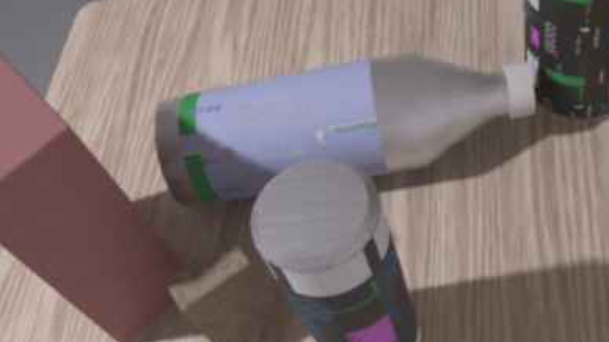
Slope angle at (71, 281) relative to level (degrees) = 90
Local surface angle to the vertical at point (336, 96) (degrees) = 75
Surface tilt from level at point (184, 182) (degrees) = 73
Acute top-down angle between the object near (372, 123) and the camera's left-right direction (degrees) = 1
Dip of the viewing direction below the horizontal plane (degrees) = 51
